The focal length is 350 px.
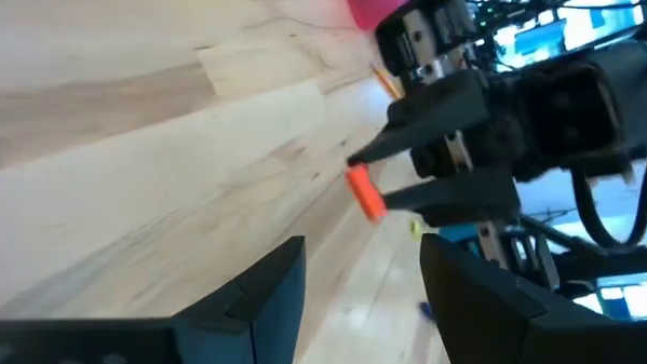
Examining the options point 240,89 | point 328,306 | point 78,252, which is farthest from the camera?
point 328,306

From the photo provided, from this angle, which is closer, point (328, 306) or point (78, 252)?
point (78, 252)

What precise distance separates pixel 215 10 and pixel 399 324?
34.5 cm

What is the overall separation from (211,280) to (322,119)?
0.21 metres

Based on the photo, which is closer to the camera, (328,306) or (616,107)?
(616,107)

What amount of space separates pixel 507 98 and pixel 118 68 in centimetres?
20.8

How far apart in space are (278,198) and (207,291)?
0.294ft

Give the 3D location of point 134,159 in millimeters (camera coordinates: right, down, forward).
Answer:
(-93, -11, 174)

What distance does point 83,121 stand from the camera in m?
0.16

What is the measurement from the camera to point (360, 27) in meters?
0.52

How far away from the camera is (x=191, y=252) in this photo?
0.613 ft

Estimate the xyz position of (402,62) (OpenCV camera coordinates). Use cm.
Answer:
(5.1, -7.7, 22.5)

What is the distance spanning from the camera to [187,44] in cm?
22.3

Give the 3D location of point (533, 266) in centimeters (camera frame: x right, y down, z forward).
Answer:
(12.8, 5.2, 20.9)

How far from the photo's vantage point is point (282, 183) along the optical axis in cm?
26.9

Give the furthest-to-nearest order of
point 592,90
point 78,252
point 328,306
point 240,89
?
1. point 328,306
2. point 240,89
3. point 592,90
4. point 78,252

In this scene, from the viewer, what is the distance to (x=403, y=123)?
0.20 meters

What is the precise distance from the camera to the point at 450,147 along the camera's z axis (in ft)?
0.68

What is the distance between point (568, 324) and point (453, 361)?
0.129 feet

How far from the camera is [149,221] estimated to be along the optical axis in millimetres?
172

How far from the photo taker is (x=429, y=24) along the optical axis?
0.20 meters

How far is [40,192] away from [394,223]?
367 mm

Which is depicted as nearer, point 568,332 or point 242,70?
point 568,332
